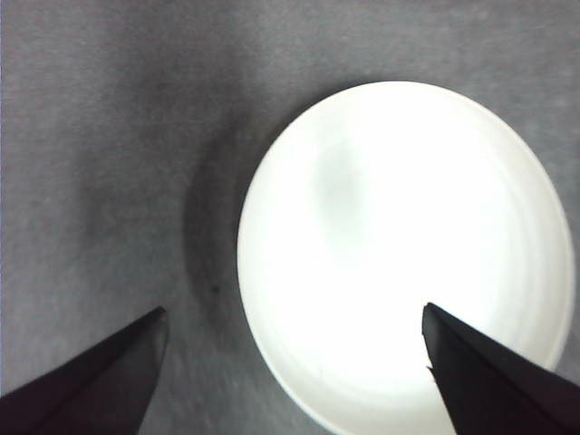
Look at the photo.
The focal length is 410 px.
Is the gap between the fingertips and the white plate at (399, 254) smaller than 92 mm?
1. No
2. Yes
1. No
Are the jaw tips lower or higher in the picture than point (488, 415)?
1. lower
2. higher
2. higher
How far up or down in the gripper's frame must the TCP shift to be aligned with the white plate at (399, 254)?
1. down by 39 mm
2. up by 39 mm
1. down by 39 mm
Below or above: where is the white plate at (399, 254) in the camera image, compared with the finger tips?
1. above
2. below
1. above
